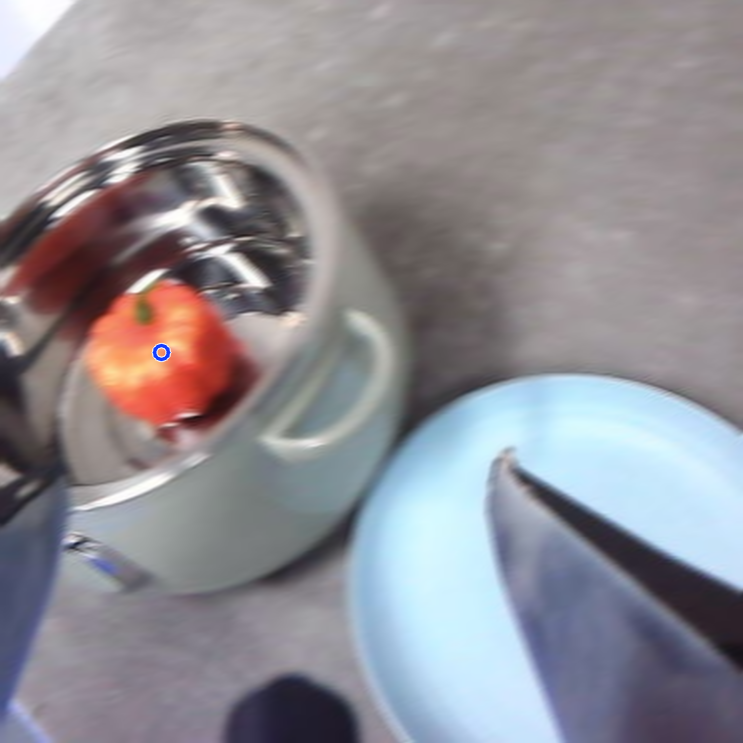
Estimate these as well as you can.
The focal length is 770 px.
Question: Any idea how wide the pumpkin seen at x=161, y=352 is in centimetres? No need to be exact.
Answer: 8 cm

